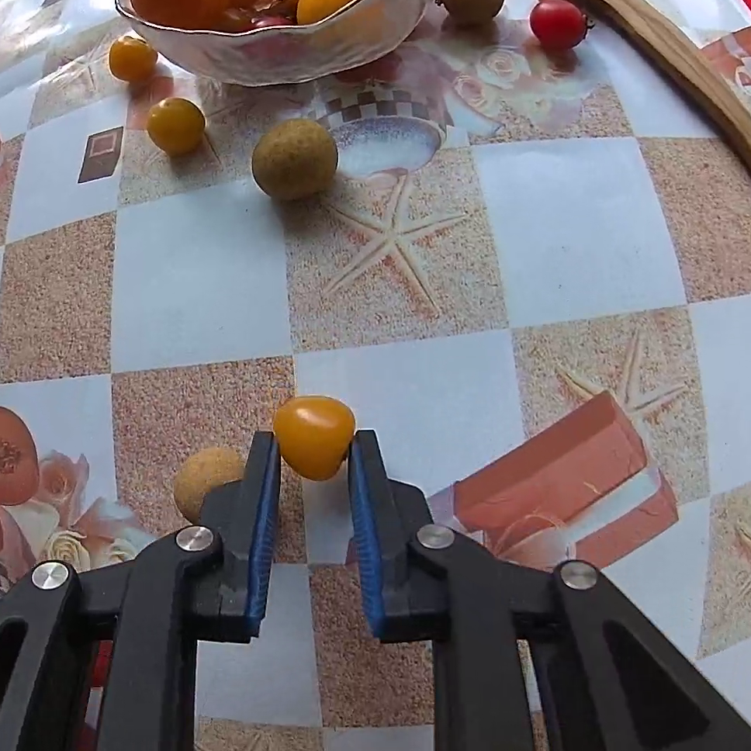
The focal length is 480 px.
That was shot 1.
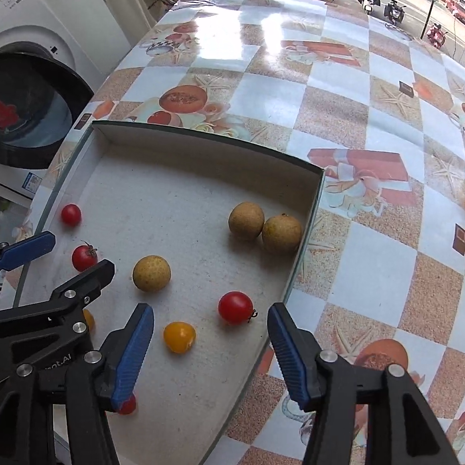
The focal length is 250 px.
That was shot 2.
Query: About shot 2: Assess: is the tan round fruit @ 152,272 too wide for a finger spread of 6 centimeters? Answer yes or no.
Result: no
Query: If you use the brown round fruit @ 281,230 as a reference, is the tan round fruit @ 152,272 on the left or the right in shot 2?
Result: left
